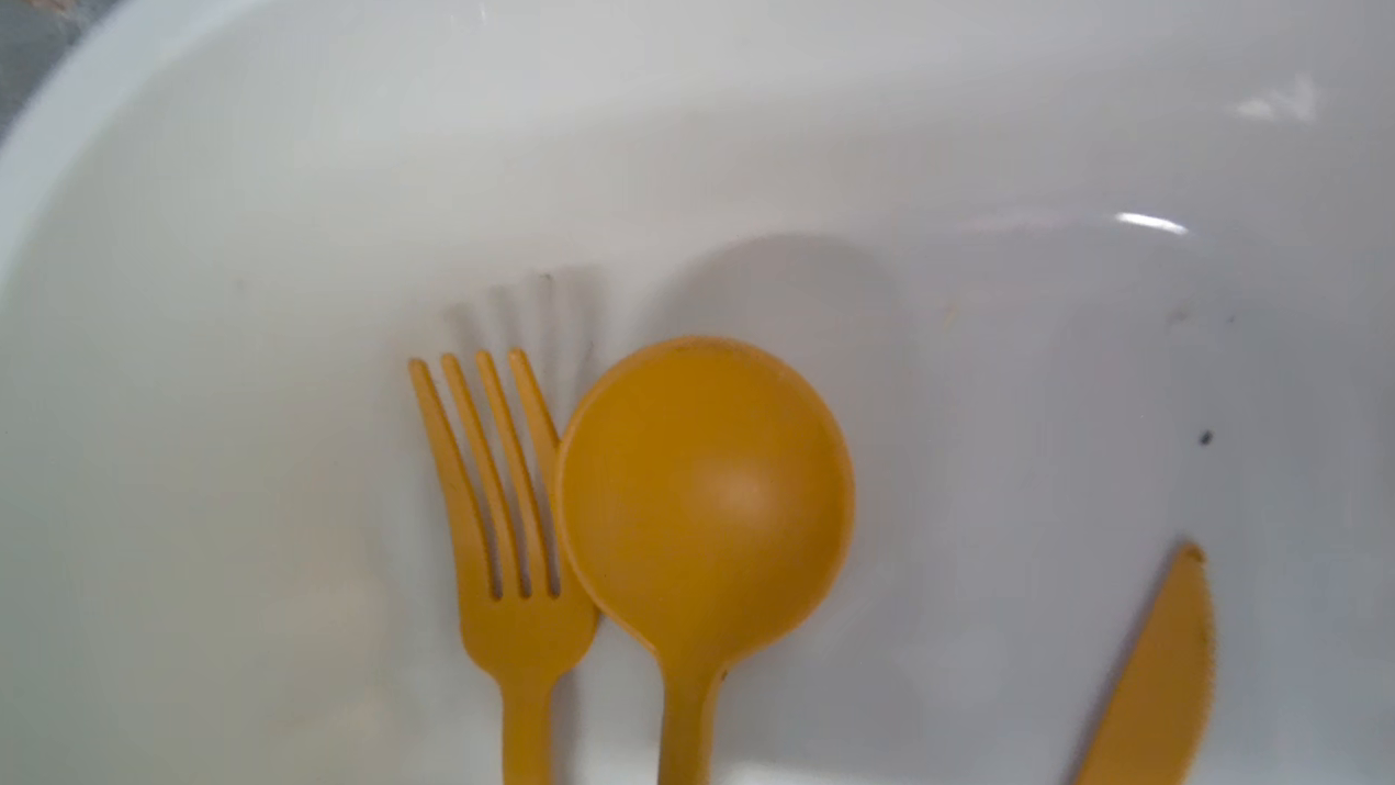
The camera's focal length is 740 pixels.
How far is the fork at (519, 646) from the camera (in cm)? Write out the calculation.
Real size: about 2.0 cm
Edge pixels: (470, 656), (594, 632)
Size in pixels = sqrt((594 - 470)^2 + (656 - 632)^2) = 126 px
Depth = focal length * real size / size in pixels = 740 * 2.0 / 126 = 11.7 cm
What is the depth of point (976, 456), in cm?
10.8
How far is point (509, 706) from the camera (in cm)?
11.6
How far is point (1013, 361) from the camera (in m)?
0.11
